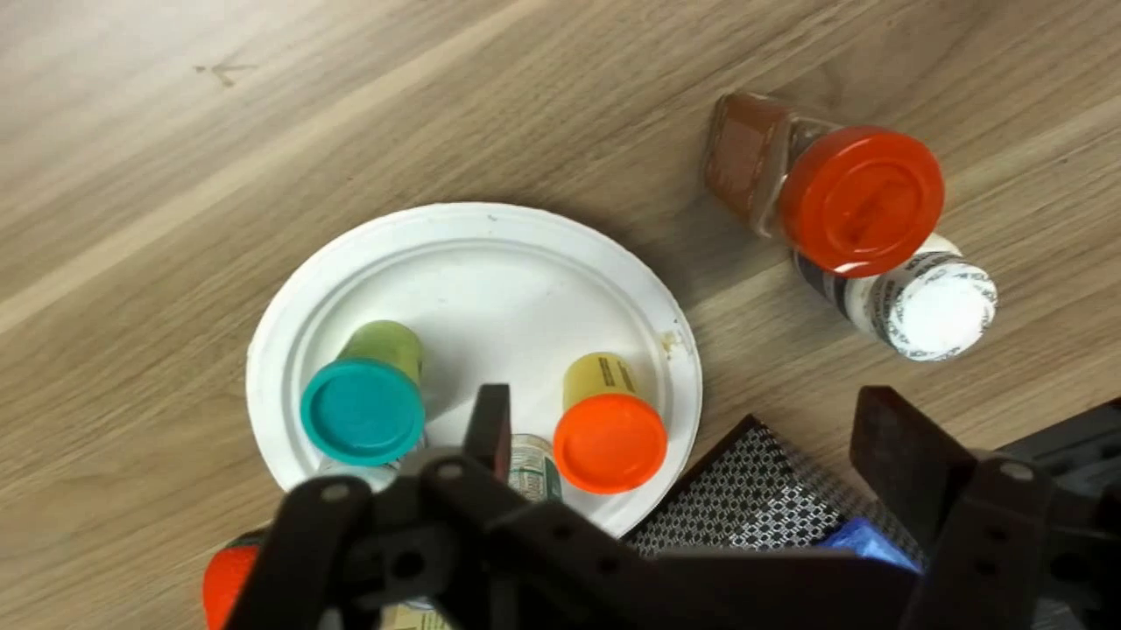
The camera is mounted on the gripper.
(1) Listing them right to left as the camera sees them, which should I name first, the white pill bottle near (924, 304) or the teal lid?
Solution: the white pill bottle
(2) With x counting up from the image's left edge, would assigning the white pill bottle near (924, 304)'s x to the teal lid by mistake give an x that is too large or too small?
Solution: too large
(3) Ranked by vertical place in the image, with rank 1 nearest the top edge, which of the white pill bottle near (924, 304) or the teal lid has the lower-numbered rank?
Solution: the white pill bottle
